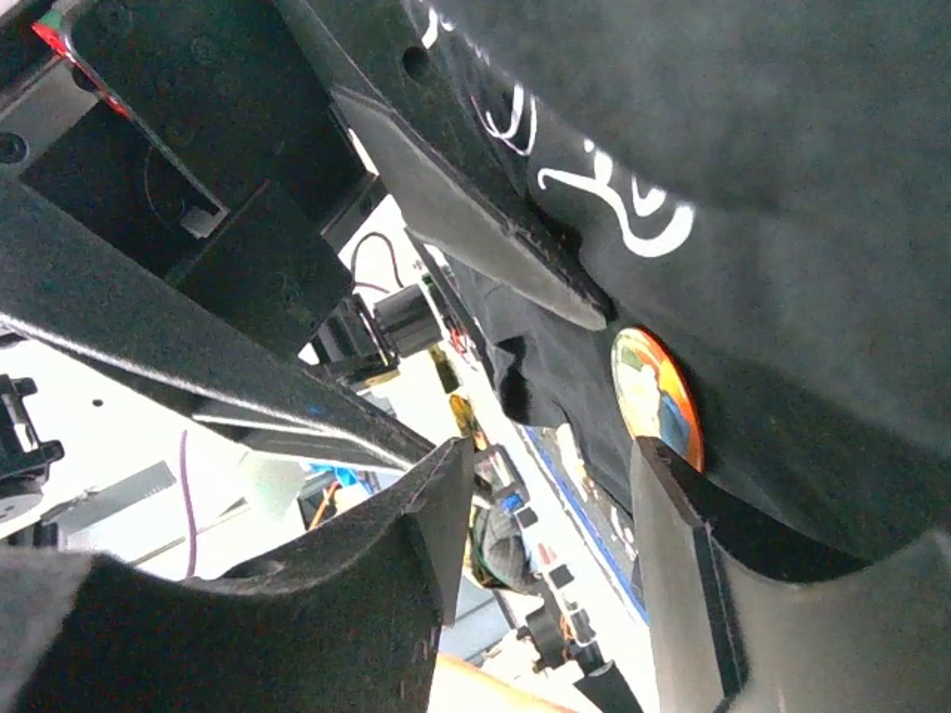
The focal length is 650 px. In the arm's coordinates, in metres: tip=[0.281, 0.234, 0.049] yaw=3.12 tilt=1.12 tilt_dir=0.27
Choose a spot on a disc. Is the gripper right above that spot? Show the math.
Disc: pixel (653, 394)
Where the gripper would land: (659, 391)
Gap right in the picture ≈ -0.002 m
Gap up in the picture ≈ -0.006 m
Picture right, in the arm's axes = (cos(yaw), sin(yaw)) = (cos(3.12), sin(3.12)) = (-1.000, 0.022)
Picture up, in the arm's axes = (-sin(yaw), cos(yaw)) = (-0.022, -1.000)
Move = gap right * picture right + gap up * picture up = -0.002 * (-1.000, 0.022) + (-0.006) * (-0.022, -1.000) = (0.002, 0.006) m
Goal = tip + move = (0.281, 0.234) + (0.002, 0.006) = (0.283, 0.240) m
Distance to move = sqrt(0.002^2 + 0.006^2) = 0.006 m
Lined up (within 0.02 m)? 0.006 < 0.02, so yes
